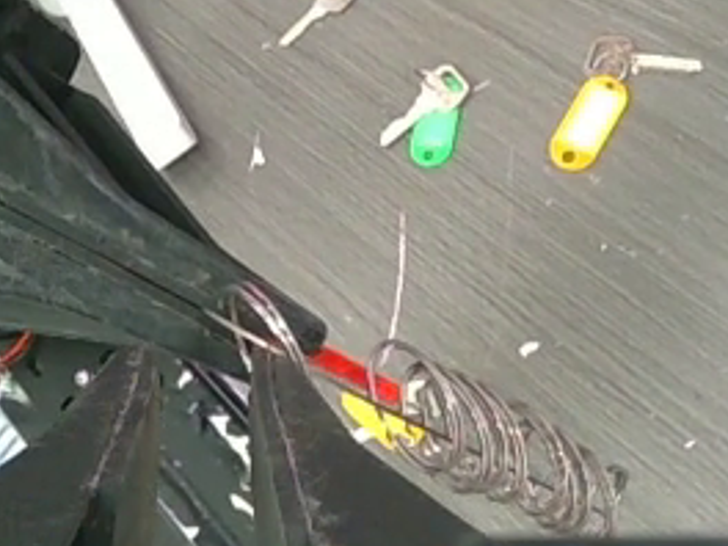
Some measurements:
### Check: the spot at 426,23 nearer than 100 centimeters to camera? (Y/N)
Y

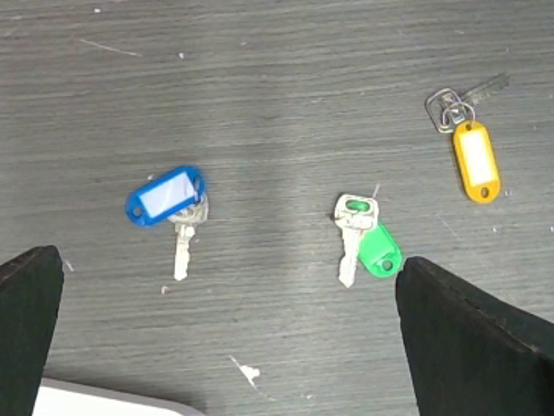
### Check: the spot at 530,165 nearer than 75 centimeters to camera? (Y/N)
Y

